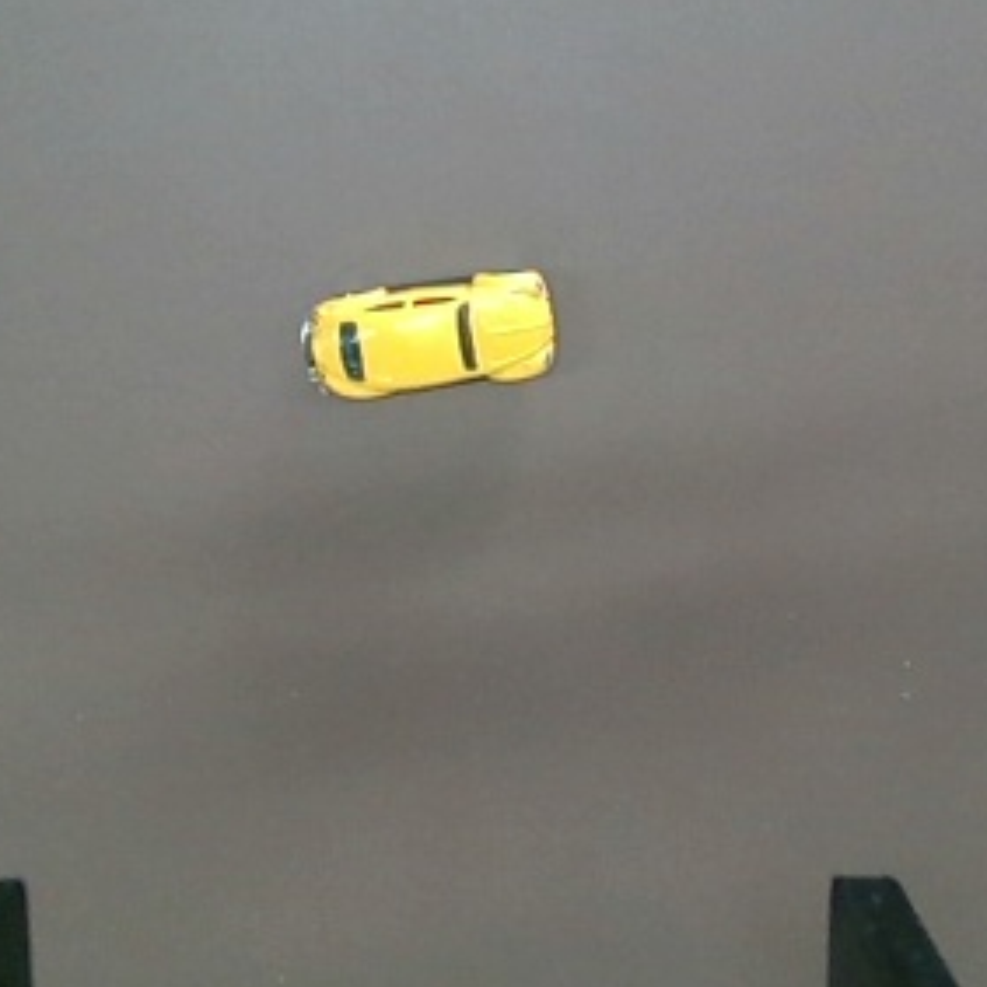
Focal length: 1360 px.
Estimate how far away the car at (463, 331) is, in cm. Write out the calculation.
True span ≈ 10.6 cm
Opposite edges: (306, 349), (550, 322)
Apparent span = √((550 − 306)² + (349 − 322)²) = 245 px
Distance from the camera = focal length × true span ÷ apparent span = 1360 × 10.6 ÷ 245 = 58.8 cm
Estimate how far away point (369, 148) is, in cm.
59.5
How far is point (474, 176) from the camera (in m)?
0.598
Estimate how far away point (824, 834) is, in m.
0.658
